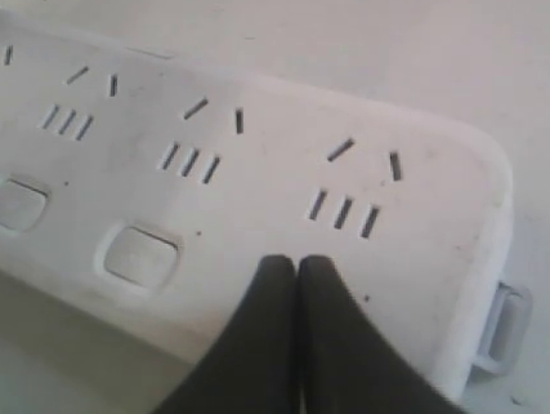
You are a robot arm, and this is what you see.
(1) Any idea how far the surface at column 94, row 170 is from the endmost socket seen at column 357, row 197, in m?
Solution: Roughly 0.064 meters.
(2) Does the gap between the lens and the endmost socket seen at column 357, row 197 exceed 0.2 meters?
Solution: no
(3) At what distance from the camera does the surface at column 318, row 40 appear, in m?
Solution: Close to 0.199 meters.
